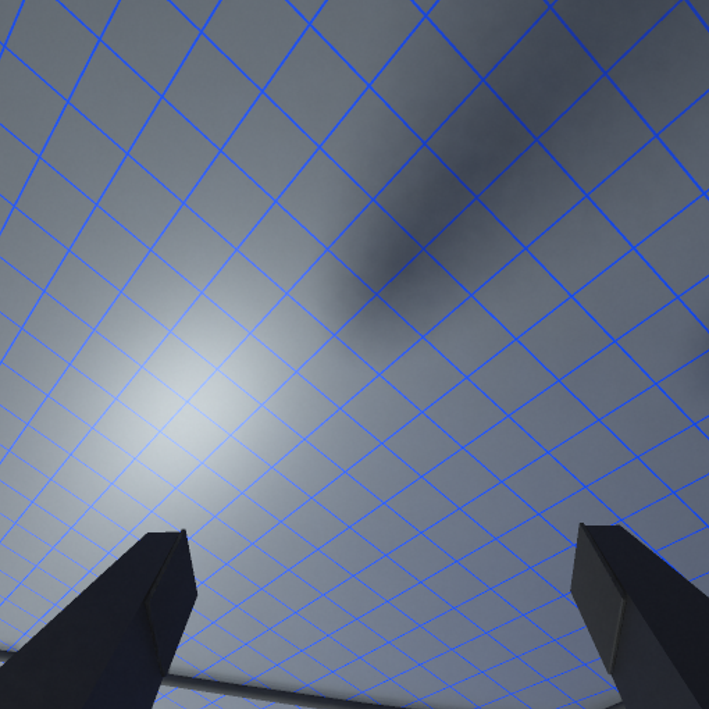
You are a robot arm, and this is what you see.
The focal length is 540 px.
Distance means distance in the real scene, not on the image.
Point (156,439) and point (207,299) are 4.7 cm apart.
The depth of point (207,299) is 12.4 cm.
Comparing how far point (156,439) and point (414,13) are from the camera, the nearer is point (414,13).
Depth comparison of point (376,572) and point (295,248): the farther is point (376,572).
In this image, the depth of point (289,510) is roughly 15.1 cm.
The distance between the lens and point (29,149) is 11.3 cm.
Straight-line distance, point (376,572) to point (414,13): 13.7 cm.
